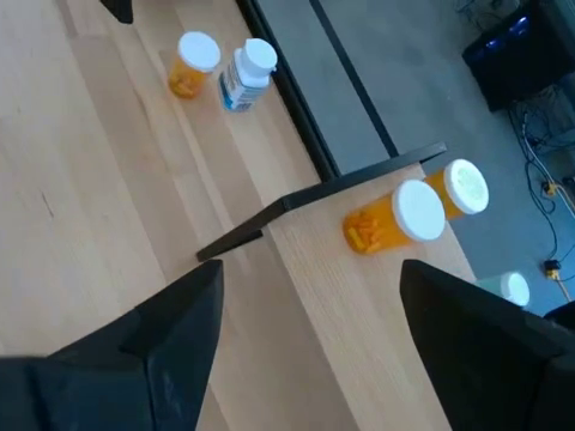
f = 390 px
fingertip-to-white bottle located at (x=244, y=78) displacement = left by 1.7 inches / up by 1.8 inches / forward by 14.5 inches
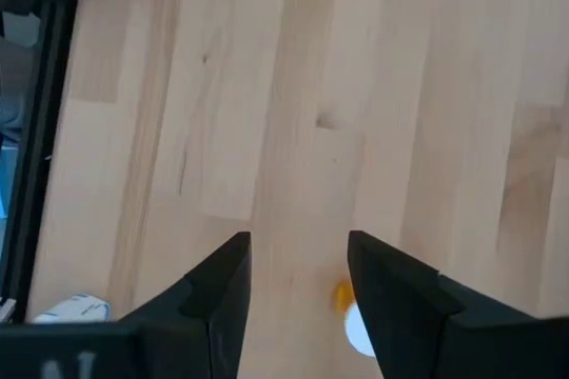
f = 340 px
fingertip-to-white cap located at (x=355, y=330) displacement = right by 1.8 inches / down by 5.0 inches / forward by 3.9 inches
